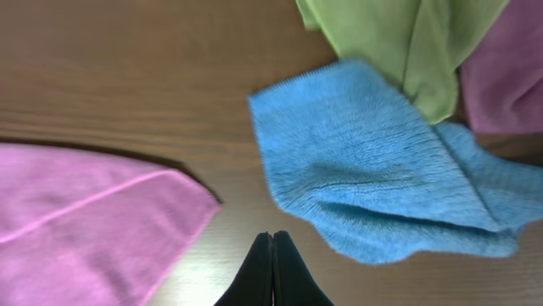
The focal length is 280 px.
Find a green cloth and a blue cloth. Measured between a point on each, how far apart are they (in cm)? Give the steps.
Green cloth: at (416, 36), depth ~ 27.4 cm
Blue cloth: at (391, 179), depth ~ 27.5 cm
Gap in the image plane ~ 14.5 cm
Depth gap = 27.5 - 27.4 = 0.1 cm
Total distance = sqrt(gap in the image plane**2 + depth gap**2) = sqrt(14.5**2 + 0.1**2) = 14.5 cm
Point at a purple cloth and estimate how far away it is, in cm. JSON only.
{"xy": [502, 67], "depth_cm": 26.4}
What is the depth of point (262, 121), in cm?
29.6
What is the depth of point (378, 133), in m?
0.278
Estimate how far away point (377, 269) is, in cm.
28.9
